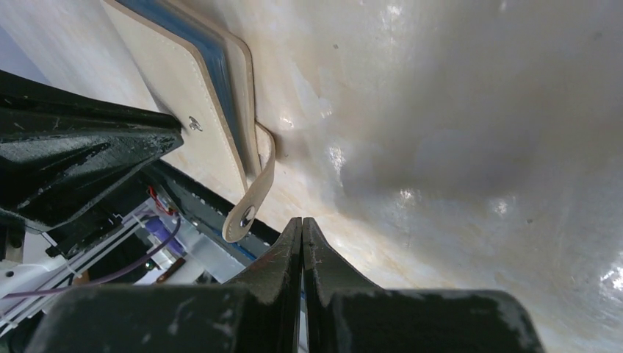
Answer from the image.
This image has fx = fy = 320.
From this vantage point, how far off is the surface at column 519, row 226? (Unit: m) 0.087 m or so.
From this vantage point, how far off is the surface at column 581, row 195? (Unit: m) 0.070 m or so.
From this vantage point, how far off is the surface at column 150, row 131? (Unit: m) 0.163 m or so.
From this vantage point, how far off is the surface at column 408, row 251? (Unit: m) 0.134 m or so.
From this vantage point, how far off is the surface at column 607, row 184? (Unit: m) 0.065 m or so.
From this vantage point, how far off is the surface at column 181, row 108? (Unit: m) 0.153 m or so.
